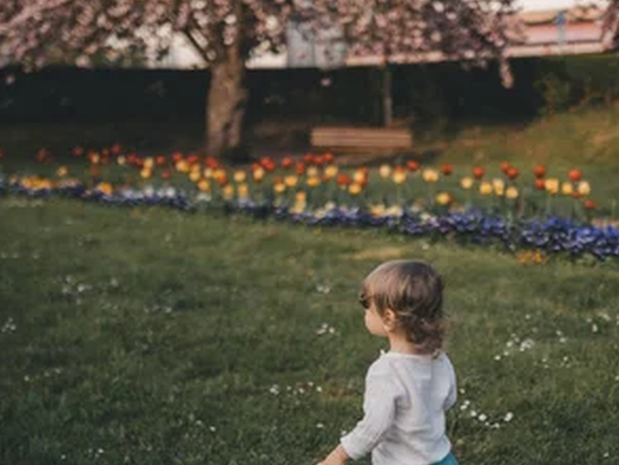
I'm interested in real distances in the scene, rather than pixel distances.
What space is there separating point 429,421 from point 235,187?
503 inches

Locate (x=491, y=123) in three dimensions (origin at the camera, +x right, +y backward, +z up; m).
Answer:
(5.09, -25.14, 3.05)

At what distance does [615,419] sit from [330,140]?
1742 cm

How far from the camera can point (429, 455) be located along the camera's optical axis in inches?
130

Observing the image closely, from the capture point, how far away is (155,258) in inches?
399

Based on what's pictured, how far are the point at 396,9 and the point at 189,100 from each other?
13.7m

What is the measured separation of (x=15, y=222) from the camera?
12.7 meters

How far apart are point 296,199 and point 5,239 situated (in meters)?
3.63

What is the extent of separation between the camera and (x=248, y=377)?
20.2 feet

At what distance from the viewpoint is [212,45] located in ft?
67.7

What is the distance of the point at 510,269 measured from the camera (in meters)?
8.71

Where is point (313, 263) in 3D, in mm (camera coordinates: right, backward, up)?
(53, -9705, -331)

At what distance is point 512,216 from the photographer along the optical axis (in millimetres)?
10000

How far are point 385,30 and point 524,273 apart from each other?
1106 cm

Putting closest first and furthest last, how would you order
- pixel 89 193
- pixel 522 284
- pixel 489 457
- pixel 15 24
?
1. pixel 489 457
2. pixel 522 284
3. pixel 89 193
4. pixel 15 24

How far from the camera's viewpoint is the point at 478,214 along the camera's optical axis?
10342 millimetres

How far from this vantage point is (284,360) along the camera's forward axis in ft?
21.4

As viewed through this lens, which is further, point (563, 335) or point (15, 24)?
point (15, 24)

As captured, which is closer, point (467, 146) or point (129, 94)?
point (467, 146)

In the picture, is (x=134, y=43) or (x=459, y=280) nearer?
(x=459, y=280)

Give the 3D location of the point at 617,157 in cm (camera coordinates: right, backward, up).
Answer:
(695, -1986, 171)

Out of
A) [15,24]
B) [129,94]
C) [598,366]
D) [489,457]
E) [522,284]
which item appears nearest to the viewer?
[489,457]

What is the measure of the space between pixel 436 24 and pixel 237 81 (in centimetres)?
457
